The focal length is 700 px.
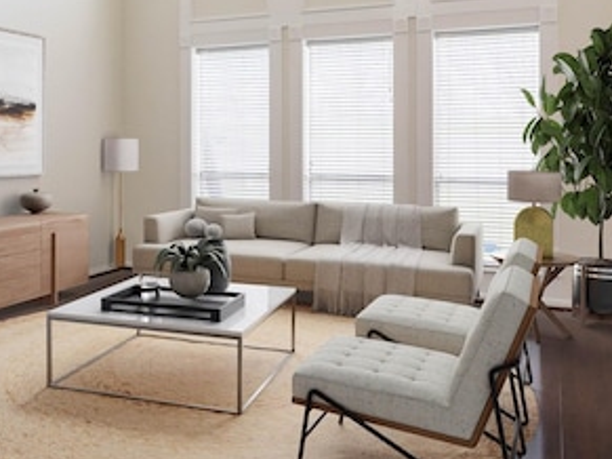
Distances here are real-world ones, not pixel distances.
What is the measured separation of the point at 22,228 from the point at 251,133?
262cm

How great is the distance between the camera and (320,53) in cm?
651

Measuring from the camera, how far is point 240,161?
6.91 meters

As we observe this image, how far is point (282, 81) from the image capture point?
6605 millimetres

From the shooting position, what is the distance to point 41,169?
5.93m

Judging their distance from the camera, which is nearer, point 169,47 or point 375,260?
point 375,260

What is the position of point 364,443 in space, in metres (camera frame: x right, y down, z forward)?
(0.23, 0.90, 3.18)

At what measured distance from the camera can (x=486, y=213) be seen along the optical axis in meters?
6.25

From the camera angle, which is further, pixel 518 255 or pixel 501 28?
pixel 501 28

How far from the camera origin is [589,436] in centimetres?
342

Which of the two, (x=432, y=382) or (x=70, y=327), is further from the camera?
(x=70, y=327)

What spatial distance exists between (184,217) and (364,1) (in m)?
2.56

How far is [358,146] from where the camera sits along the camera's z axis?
21.3 feet

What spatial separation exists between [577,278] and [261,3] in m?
3.64

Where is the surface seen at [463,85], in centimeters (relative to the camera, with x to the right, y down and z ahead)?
(133, -125, 613)

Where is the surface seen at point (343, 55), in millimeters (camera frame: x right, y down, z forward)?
(340, -1612, 6428)

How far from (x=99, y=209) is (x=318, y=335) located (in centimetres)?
303

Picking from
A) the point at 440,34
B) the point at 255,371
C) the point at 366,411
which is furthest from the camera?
the point at 440,34

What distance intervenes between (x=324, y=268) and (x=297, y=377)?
2727 mm

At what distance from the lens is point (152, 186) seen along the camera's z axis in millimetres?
7154

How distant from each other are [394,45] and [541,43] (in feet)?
3.88

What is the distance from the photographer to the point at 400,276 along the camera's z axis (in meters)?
5.29

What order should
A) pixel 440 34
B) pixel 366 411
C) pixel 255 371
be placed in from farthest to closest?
pixel 440 34 > pixel 255 371 > pixel 366 411
